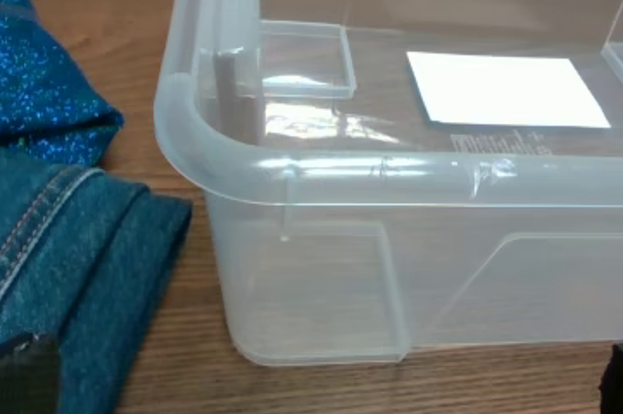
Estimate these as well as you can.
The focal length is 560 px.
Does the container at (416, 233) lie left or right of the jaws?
right

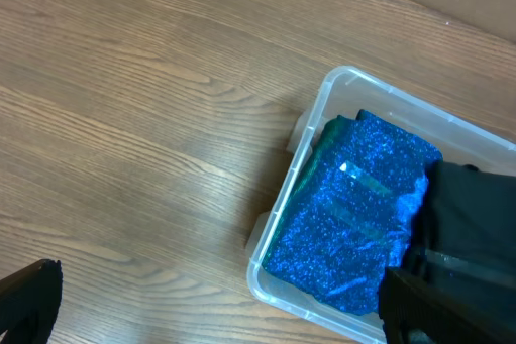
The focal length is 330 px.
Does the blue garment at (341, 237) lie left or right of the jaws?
right

